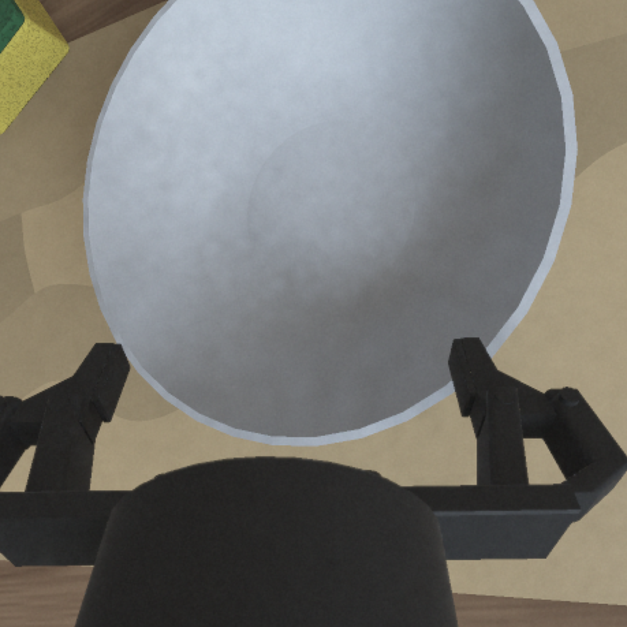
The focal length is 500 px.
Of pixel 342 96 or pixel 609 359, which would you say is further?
pixel 342 96

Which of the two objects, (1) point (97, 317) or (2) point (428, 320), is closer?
(2) point (428, 320)

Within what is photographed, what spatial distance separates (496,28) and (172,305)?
0.531ft

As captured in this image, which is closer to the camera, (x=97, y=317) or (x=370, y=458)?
(x=370, y=458)

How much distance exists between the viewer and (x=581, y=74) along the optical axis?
184mm

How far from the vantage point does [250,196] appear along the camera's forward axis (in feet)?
0.760

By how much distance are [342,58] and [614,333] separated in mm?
153

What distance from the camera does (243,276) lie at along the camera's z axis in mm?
229

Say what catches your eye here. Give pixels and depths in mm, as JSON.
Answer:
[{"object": "bowl", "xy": [328, 182], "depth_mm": 217}]

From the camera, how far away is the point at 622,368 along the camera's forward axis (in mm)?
173

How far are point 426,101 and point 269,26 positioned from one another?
0.074m

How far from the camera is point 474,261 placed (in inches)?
7.03

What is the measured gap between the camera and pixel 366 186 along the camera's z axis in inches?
8.26

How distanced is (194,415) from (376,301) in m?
0.085

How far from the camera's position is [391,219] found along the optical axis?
205mm

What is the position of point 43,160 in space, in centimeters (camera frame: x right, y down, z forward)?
(-15.5, -8.8, 29.1)

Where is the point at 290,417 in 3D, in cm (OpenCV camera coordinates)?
(-0.9, 3.8, 18.2)

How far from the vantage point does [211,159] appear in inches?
9.17
